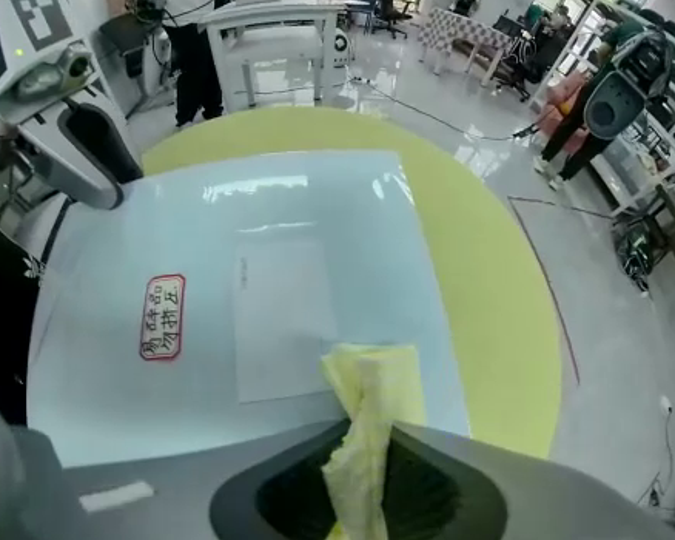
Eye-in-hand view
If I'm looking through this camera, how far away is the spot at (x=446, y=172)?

Its depth is about 27.0 cm.

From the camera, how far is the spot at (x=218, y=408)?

Estimated at 10.1 cm.

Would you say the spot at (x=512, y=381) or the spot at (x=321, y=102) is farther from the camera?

The spot at (x=321, y=102) is the farther one.

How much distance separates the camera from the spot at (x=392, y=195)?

It's roughly 16.7 cm from the lens.

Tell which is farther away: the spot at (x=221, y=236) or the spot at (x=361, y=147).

My answer is the spot at (x=361, y=147).

